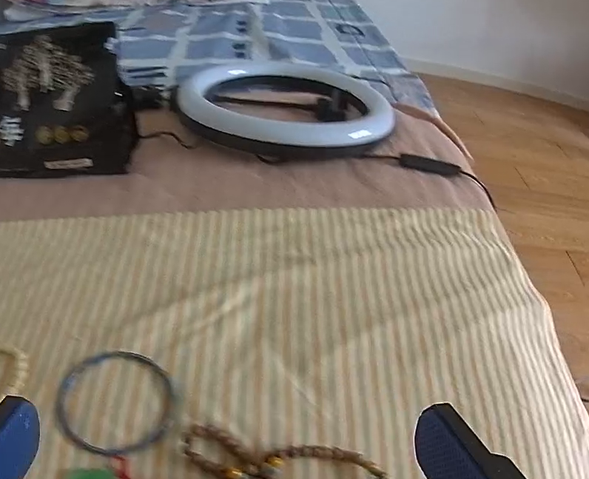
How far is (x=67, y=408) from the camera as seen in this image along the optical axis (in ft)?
0.76

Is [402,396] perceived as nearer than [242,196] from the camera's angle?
Yes

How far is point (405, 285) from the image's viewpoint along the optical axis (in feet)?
1.09

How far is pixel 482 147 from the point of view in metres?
1.25

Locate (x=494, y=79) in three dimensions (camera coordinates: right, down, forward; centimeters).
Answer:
(82.9, -64.6, 165.1)

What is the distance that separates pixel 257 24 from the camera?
87.5 cm

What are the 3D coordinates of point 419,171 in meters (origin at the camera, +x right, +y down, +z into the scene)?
(0.133, -0.072, 0.467)

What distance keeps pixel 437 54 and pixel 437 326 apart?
156.9 centimetres

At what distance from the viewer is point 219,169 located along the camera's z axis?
43.3cm

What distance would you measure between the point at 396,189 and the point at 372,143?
2.38 inches

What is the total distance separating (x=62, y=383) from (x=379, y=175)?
34.3 centimetres

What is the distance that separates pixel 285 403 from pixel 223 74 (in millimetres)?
445

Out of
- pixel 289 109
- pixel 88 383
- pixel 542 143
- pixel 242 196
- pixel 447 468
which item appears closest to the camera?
pixel 447 468

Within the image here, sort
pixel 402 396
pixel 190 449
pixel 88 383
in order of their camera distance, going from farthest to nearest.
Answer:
pixel 402 396, pixel 88 383, pixel 190 449

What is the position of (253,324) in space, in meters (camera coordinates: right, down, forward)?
(-0.027, 0.056, 0.297)

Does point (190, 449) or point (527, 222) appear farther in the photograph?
point (527, 222)

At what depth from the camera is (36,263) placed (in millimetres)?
313

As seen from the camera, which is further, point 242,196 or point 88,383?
point 242,196

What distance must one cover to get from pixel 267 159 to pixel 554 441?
356 millimetres

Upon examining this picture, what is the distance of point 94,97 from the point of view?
36.9 cm

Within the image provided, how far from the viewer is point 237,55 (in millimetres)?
729

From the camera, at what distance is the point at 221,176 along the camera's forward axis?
0.42 meters

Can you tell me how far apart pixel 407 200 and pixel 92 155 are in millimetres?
300
